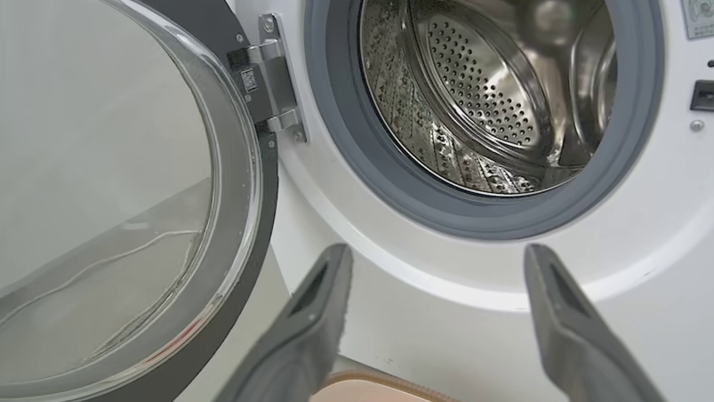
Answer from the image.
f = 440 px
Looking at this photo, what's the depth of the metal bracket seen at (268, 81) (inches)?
20.2 inches.
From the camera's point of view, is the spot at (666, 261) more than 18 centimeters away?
Yes.
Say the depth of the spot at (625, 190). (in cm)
35.3 centimeters.
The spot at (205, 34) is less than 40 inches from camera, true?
Yes.
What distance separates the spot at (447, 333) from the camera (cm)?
55.0 centimeters.
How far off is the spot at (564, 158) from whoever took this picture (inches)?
29.1 inches.
